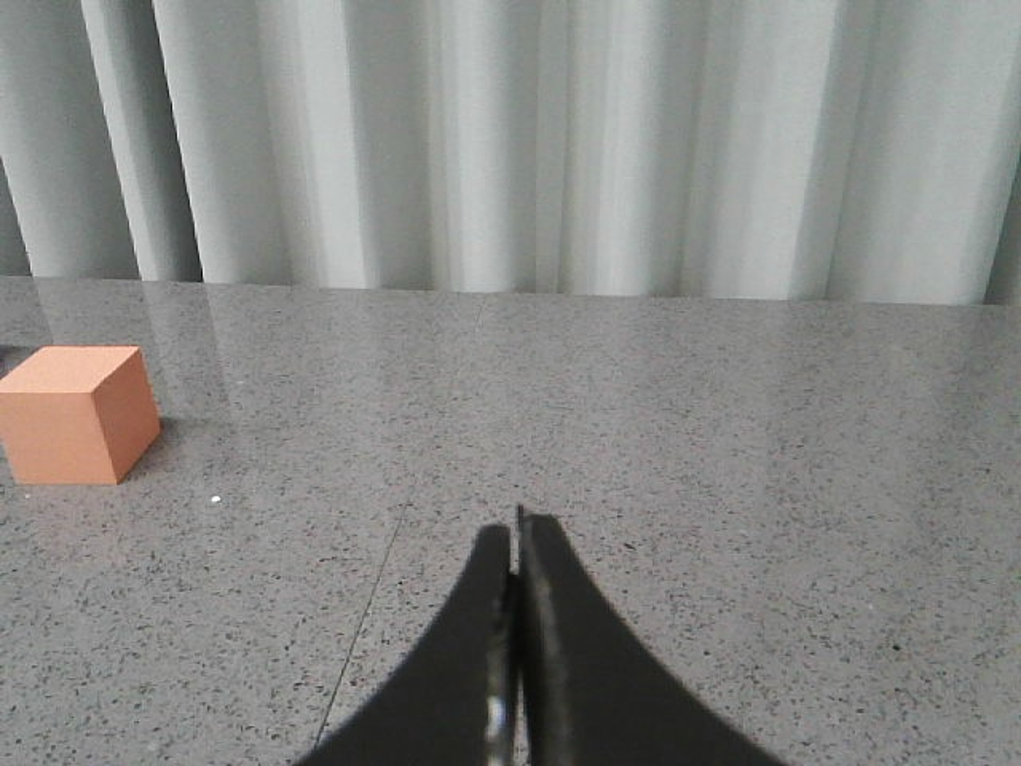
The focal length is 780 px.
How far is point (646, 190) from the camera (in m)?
0.680
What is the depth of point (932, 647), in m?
0.345
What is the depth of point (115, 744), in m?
0.305
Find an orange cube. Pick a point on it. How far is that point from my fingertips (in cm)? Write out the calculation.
Where the fingertips would meet: at (525, 580), depth ≈ 11.7 cm
Orange cube: at (80, 418), depth ≈ 44.0 cm
Ahead = object depth - fingertip depth = 44.0 - 11.7 = 32.3 cm
Right of the fingertips ≈ -23.9 cm
Down from the fingertips ≈ -0.2 cm
Distance = √(ahead² + right² + down²) = √(32.3² + (-23.9)² + (-0.2)²) = 40.2 cm
